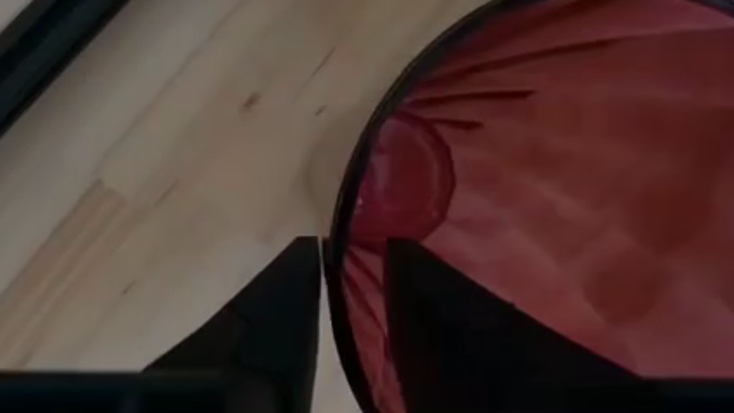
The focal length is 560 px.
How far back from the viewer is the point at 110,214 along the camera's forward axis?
0.715 ft

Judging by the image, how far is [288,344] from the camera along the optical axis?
66 millimetres

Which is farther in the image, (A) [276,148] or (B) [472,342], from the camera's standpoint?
(A) [276,148]

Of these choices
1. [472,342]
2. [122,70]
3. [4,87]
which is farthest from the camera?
[122,70]

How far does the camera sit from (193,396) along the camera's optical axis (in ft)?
0.115

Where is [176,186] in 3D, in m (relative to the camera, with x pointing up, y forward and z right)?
(0.008, 0.226, -0.079)

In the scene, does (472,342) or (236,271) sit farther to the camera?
(236,271)

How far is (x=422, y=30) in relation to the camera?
258 millimetres

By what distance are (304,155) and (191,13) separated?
0.253 ft

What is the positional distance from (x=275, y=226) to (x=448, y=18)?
0.125m

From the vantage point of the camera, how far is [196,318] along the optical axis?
228 mm

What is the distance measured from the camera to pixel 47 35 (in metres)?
0.201

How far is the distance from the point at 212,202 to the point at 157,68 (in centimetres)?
6.0

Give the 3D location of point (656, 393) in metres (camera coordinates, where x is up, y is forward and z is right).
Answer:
(-0.012, 0.039, 0.019)

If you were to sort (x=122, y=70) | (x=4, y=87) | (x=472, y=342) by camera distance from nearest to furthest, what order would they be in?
1. (x=472, y=342)
2. (x=4, y=87)
3. (x=122, y=70)

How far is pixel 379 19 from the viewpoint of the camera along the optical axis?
252 mm

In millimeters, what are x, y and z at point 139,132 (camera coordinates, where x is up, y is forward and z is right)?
(30, 221, -93)

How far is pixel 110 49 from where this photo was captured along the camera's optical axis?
0.714 ft

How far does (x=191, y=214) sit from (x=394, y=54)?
114 mm

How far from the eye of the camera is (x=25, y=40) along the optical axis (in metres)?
0.200

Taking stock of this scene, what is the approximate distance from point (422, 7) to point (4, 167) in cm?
19.1

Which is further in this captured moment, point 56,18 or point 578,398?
point 56,18

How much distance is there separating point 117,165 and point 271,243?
2.80 inches
